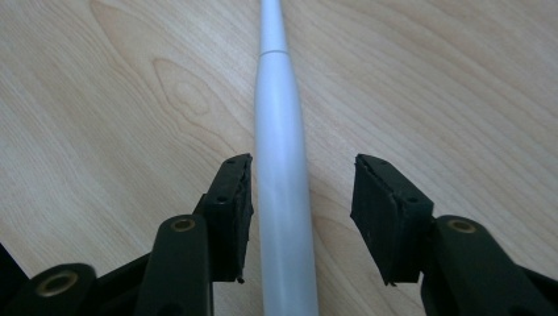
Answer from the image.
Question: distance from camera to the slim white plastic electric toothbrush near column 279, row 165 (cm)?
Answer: 14 cm, roughly.

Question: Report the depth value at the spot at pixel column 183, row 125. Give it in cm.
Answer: 16 cm or so.

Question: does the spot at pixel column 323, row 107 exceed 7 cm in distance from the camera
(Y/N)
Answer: Y

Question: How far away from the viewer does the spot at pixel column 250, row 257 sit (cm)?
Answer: Somewhere near 15 cm.

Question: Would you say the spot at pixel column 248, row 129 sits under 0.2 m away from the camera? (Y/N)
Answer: Y

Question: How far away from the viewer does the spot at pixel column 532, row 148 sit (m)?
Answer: Approximately 0.15 m.

